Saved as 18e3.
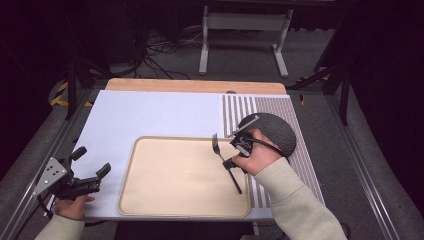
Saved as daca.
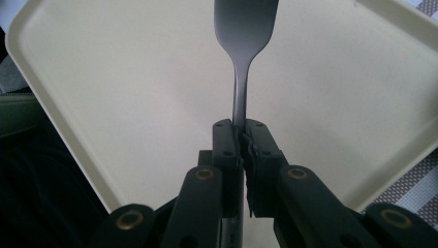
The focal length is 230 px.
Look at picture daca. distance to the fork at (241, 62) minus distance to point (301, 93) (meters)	-0.089
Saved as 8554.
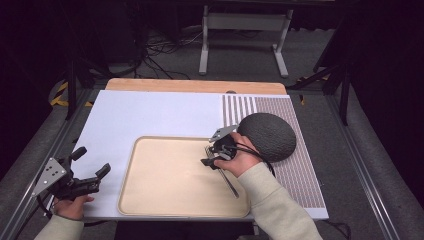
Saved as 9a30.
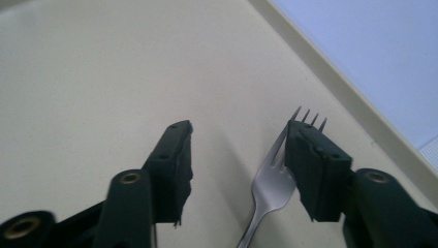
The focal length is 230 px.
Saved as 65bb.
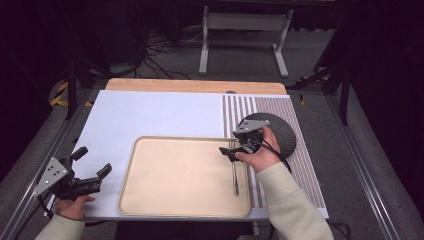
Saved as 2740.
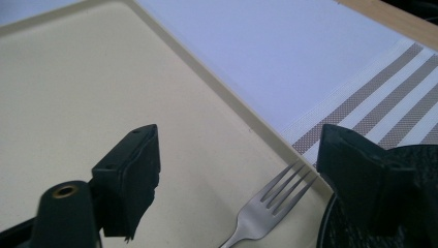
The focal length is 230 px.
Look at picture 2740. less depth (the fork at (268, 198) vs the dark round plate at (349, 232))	dark round plate
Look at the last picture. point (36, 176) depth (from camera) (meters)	0.173
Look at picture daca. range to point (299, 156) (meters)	0.168
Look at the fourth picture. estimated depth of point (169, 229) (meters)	0.135
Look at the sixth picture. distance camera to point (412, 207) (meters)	0.062
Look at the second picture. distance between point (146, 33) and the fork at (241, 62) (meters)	0.174
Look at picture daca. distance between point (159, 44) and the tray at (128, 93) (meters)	0.056
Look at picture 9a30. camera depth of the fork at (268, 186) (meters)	0.141
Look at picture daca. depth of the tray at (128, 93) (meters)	0.219
